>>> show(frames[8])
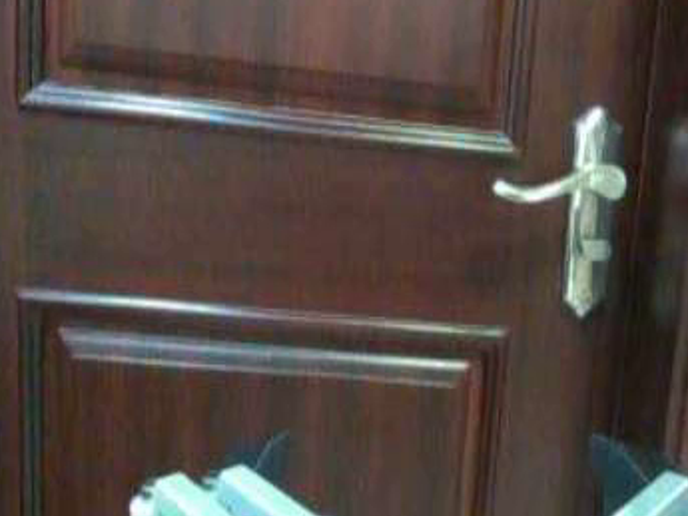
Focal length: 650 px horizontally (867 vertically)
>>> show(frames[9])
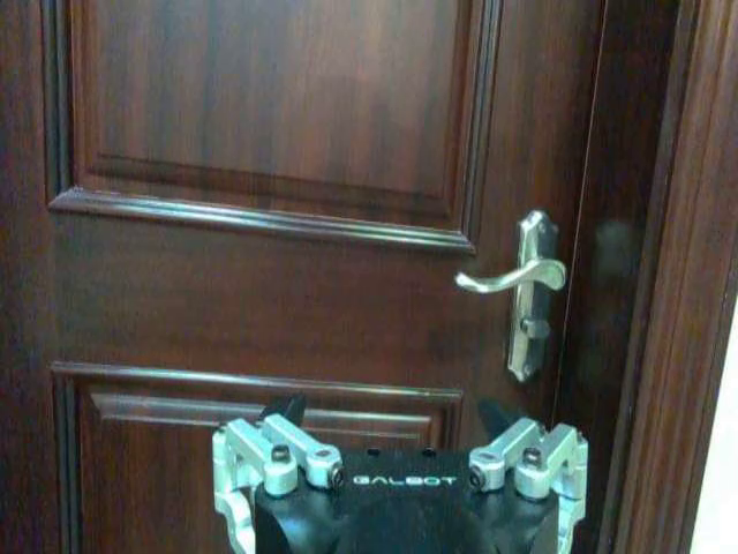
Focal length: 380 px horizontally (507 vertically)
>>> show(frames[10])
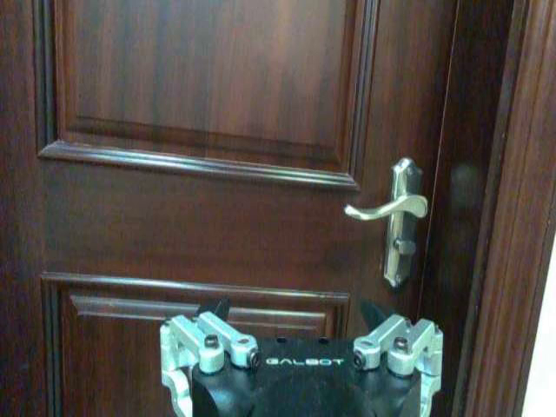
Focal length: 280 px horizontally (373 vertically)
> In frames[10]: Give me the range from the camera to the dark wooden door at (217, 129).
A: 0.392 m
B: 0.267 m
A
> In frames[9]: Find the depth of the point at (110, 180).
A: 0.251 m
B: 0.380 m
B
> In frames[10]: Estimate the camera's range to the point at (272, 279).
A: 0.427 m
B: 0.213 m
A
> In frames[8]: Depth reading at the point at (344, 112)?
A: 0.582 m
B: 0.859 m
A
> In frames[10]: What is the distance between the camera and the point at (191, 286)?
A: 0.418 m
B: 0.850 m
A
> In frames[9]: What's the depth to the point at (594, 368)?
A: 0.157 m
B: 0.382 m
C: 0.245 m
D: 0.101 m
B
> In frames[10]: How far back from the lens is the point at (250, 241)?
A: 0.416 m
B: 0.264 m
A
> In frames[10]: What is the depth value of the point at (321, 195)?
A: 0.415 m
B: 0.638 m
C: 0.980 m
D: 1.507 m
A
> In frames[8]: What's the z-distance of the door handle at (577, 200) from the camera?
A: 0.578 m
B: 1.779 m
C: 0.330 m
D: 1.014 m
A
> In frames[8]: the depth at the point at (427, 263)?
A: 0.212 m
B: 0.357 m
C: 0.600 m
C
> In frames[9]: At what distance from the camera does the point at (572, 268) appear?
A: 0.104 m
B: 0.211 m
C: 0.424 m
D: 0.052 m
C
